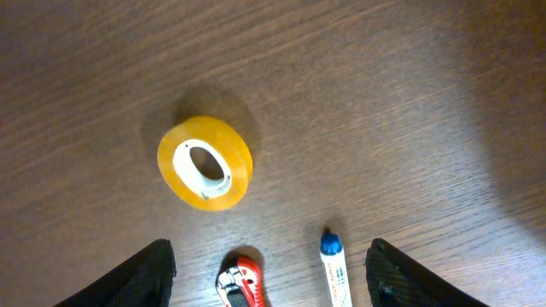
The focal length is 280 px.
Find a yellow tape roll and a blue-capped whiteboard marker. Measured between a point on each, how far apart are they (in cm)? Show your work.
Yellow tape roll: at (203, 132), depth ~ 15.7 cm
Blue-capped whiteboard marker: at (333, 251), depth ~ 18.1 cm
Gap in the image plane ~ 10.9 cm
Depth gap = 18.1 - 15.7 = 2.4 cm
Straight-line distance = sqrt(gap in the image plane**2 + depth gap**2) = sqrt(10.9**2 + 2.4**2) = 11.2 cm
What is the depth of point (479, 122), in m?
0.16
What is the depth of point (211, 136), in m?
0.16
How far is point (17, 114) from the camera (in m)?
0.18
